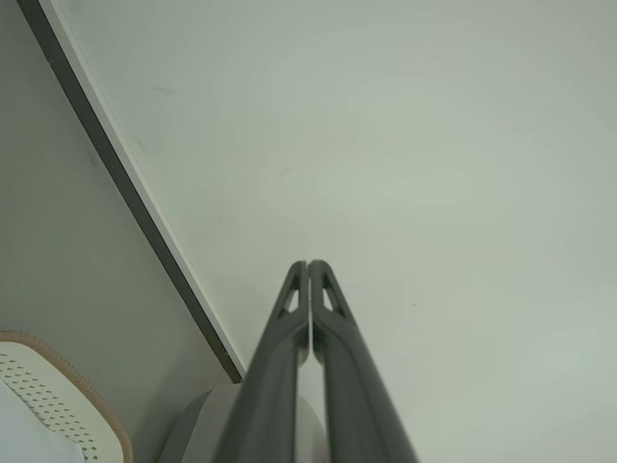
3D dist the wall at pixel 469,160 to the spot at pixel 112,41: 686 mm
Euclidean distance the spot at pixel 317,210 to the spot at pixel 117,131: 435 mm
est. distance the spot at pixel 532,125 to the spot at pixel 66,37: 842 mm
